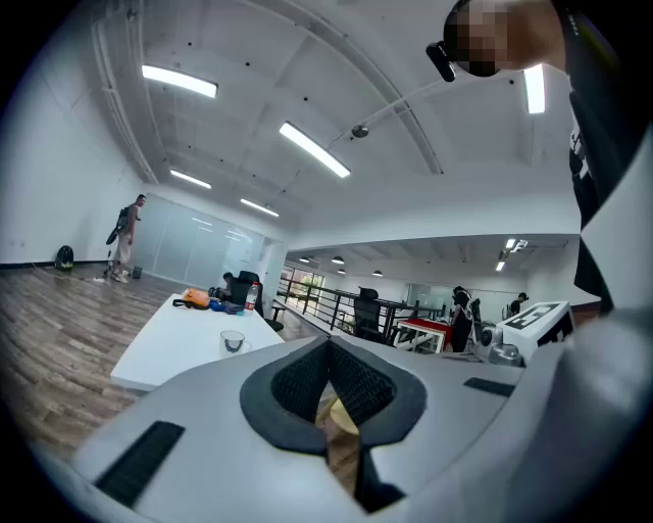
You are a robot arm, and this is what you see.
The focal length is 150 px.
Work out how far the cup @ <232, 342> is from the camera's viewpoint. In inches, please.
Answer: 15.1
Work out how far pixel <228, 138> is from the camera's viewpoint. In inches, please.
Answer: 106.0
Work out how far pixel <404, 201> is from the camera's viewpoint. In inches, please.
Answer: 107.8
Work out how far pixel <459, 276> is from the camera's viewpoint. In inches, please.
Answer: 142.3
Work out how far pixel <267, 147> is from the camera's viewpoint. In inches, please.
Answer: 117.4
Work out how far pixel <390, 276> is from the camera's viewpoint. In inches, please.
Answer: 195.9
